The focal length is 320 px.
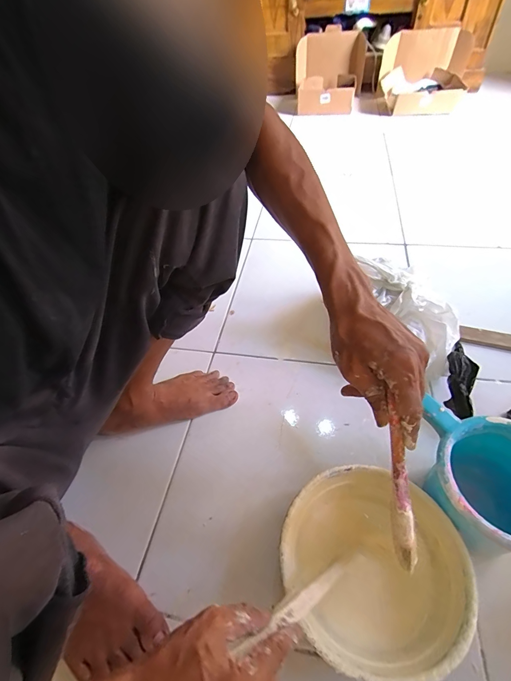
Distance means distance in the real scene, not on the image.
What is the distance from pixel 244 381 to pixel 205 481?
0.601 ft

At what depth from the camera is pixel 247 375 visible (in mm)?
608

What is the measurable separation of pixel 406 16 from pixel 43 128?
1.802 m

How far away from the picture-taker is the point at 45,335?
263 millimetres

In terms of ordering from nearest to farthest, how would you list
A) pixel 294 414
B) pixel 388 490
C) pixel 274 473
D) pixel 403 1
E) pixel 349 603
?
pixel 349 603 < pixel 388 490 < pixel 274 473 < pixel 294 414 < pixel 403 1

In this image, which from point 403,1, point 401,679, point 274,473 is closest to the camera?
point 401,679

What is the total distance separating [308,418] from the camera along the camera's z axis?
1.796 ft

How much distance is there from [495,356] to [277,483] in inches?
17.79

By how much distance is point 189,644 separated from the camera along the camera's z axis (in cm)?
24.3

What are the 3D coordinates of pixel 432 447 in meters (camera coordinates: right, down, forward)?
(0.275, 0.166, 0.503)

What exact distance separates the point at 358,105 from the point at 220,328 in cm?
144.5

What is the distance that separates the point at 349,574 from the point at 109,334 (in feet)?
1.319

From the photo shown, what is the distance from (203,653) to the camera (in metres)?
0.237

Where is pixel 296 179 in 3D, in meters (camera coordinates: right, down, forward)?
(0.042, -0.168, 0.337)

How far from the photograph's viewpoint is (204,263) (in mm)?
343

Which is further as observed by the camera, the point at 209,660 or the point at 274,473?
the point at 274,473

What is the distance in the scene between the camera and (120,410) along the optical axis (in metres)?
0.492

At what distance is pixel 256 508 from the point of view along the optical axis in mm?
466

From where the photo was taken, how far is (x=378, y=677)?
301 mm

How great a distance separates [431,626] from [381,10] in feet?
6.518

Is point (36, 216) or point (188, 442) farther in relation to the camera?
point (188, 442)

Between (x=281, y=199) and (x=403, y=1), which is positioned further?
(x=403, y=1)

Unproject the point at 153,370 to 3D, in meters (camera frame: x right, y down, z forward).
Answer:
(-0.154, 0.046, 0.491)
